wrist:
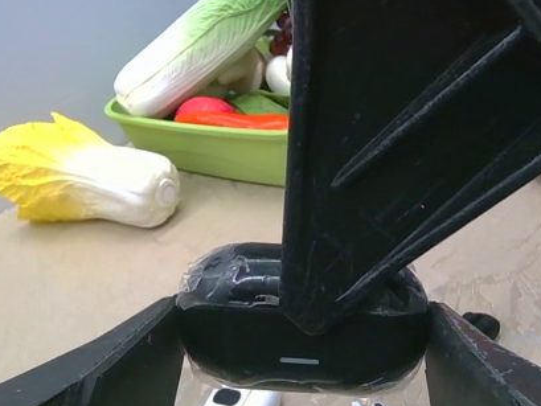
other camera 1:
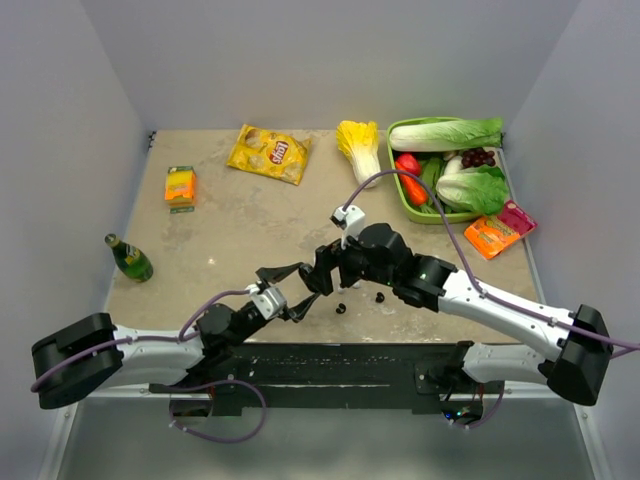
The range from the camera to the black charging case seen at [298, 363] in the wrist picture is 13 cm.
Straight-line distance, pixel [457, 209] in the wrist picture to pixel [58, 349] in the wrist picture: 41 cm.
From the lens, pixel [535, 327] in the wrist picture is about 33 cm away.
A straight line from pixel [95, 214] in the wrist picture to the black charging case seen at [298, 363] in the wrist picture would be 48 cm long.
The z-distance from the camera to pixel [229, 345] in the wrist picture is 13 cm.
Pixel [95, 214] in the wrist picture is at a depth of 57 cm.
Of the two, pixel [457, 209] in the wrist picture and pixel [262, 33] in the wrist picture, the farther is pixel [262, 33] in the wrist picture.
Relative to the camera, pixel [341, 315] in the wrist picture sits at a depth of 12 cm.
